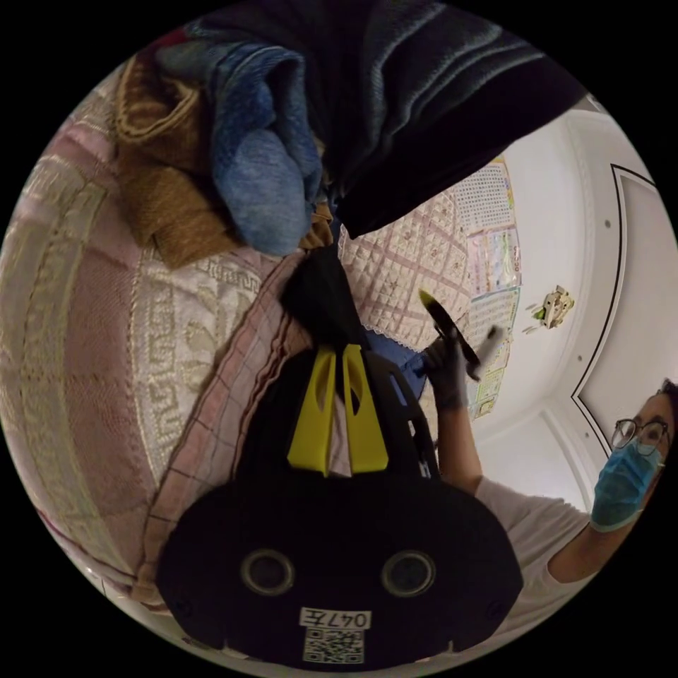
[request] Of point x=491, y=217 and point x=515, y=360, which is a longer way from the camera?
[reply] Point x=515, y=360
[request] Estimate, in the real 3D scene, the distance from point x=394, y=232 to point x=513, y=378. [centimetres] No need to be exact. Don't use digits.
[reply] Three hundred thirty-eight centimetres
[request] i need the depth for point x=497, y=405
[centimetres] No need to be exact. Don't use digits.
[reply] Two hundred ninety-eight centimetres
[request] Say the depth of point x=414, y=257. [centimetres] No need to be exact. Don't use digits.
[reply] Ninety-one centimetres
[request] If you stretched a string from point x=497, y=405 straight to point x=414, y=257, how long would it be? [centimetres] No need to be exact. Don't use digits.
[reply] Three hundred sixty-nine centimetres
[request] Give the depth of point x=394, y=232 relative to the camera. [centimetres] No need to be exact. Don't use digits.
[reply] Eighty-one centimetres
